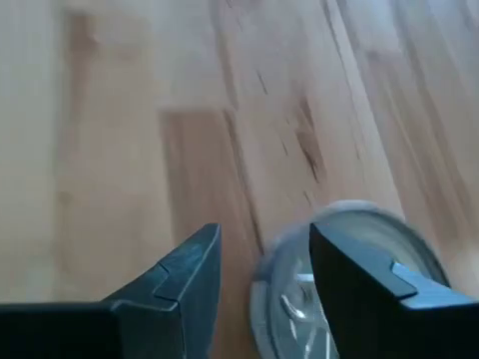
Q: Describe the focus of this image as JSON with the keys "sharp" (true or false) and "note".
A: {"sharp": false, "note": "the scene beyond the gripper fingers is blurry"}
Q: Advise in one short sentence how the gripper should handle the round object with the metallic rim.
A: Grip it gently by opposite sides of its rim and keep it level.
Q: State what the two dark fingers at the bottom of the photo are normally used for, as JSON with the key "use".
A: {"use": "gripping and holding objects"}
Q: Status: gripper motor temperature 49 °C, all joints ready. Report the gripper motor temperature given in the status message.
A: 49 °C
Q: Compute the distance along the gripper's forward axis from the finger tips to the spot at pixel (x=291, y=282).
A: 3.3 cm.
